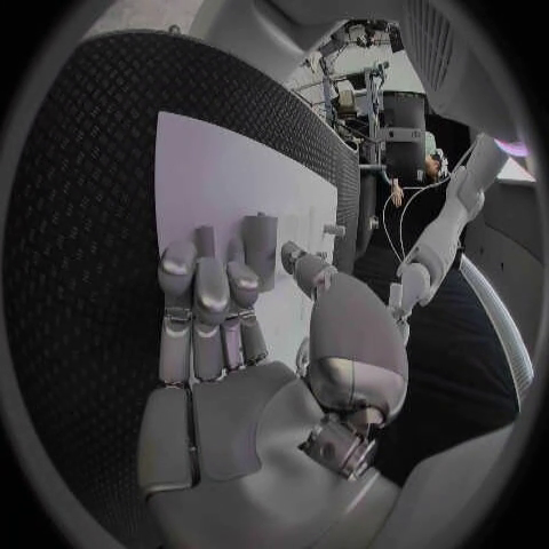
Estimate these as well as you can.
What's the range from the camera to point column 267, row 176? Use inches. Just the number.
6.3
Please compare point column 244, row 245 and point column 141, row 281 and say which is nearer to the camera.
point column 141, row 281
which of point column 253, row 183 and point column 167, row 215 does the camera see from farther away
point column 253, row 183
